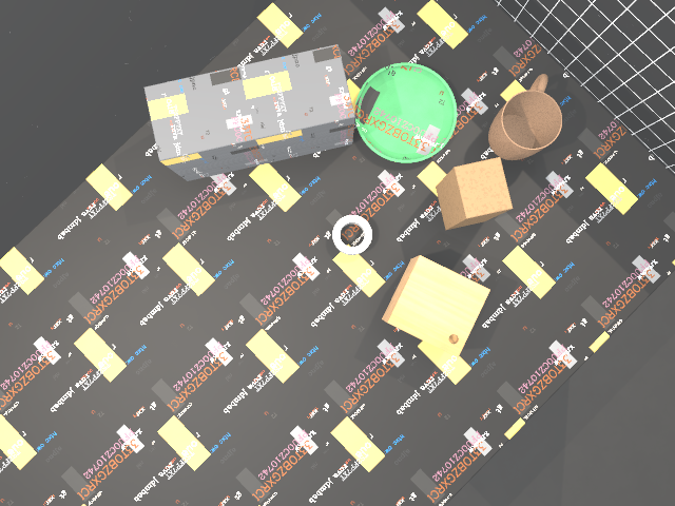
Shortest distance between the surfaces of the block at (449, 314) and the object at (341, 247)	6 centimeters
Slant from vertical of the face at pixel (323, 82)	90 deg
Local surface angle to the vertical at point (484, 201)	90 deg
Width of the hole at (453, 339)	1 centimeter
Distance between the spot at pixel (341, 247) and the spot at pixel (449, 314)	16 centimeters
